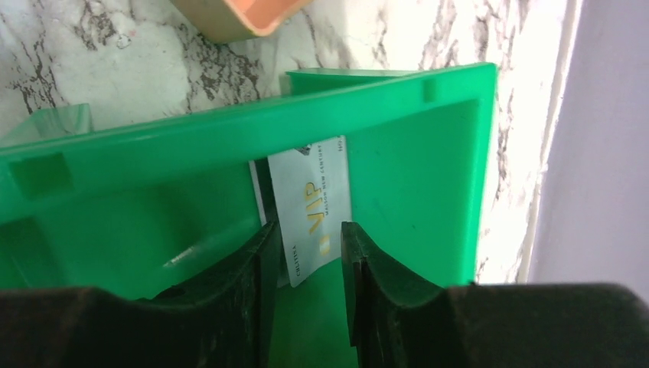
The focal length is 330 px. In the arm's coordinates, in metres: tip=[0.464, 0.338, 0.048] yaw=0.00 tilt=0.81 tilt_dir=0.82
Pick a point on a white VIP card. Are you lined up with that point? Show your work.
White VIP card: pixel (309, 211)
Spot straight below the gripper: (287, 212)
Gap right in the image ≈ 0.013 m
Gap up in the image ≈ -0.003 m
Image right, in the arm's axes = (cos(yaw), sin(yaw)) = (cos(0.00), sin(0.00)) = (1.000, 0.000)
Image up, in the arm's axes = (-sin(yaw), cos(yaw)) = (0.000, 1.000)
Move = gap right × image right + gap up × image up = 0.013 × (1.000, 0.000) + (-0.003) × (0.000, 1.000) = (0.013, -0.003) m
Goal = tip + move = (0.464, 0.338) + (0.013, -0.003) = (0.477, 0.335) m
Length of the move = √(0.013² + (-0.003)²) = 0.013 m
Lined up (within 0.02 m)? 0.013 < 0.02, so yes
